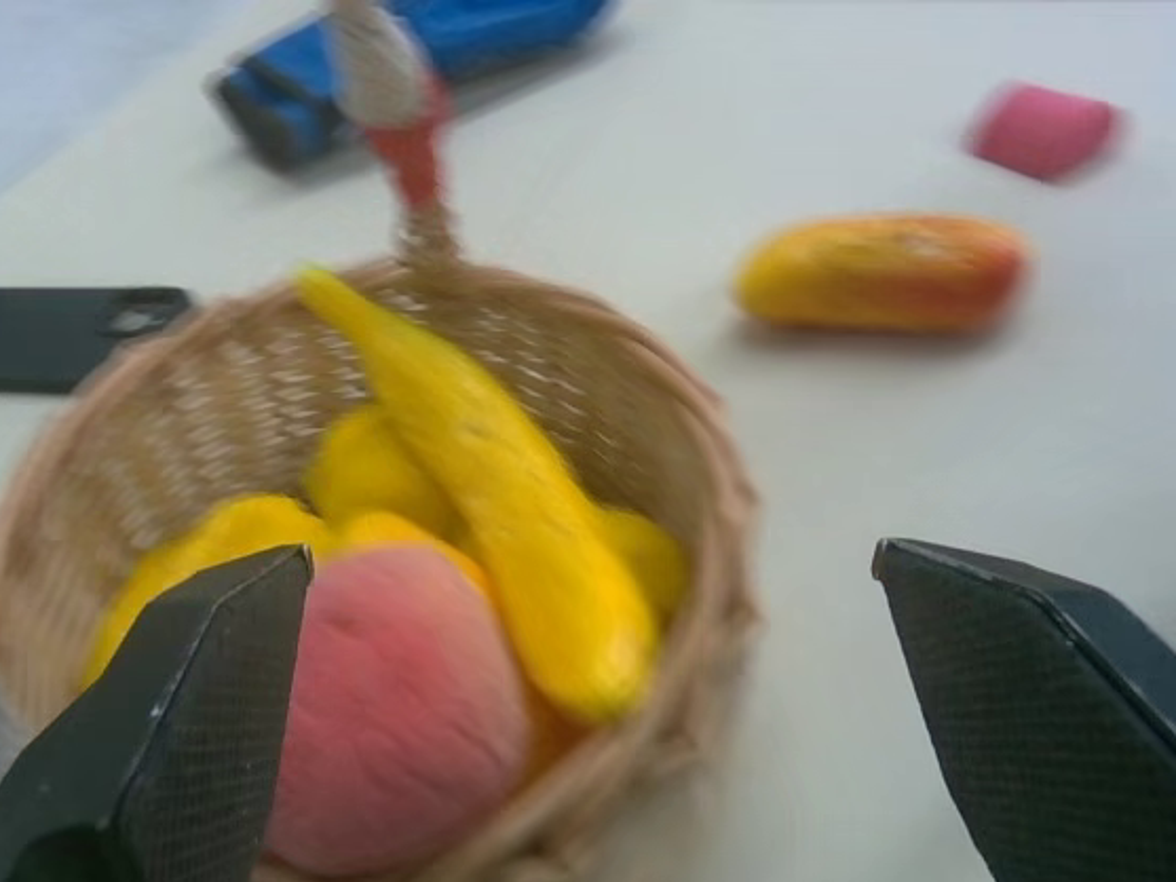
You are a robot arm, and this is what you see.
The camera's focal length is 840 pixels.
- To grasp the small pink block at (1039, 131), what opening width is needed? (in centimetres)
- 6.7 centimetres.
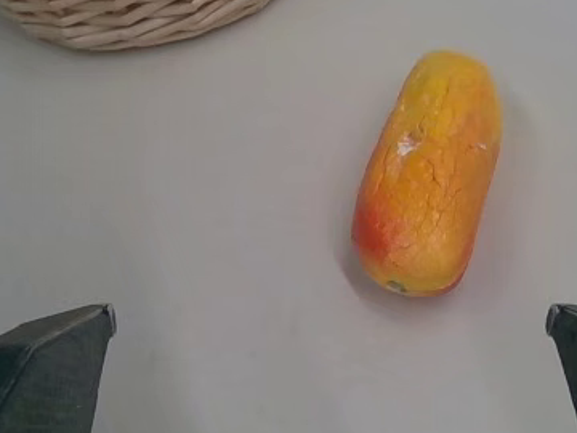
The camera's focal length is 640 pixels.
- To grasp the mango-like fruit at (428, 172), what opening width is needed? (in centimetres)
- 4.5 centimetres.
